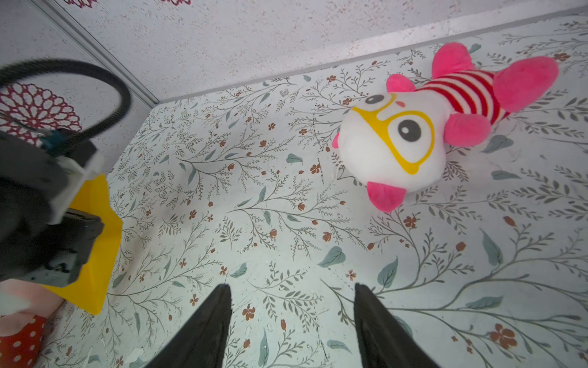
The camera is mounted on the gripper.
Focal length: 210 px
how far apart the surface at <246, 21> and the surface at <402, 99>
In inches, please. A rough figure will do. 16 inches.
Length of the straight line joining the surface at <314, 157> and the surface at <527, 192>? In inches, please. A rough figure will do. 9 inches.
The surface at <312, 64> — depth? In inches, please. A rough figure will do. 19 inches.
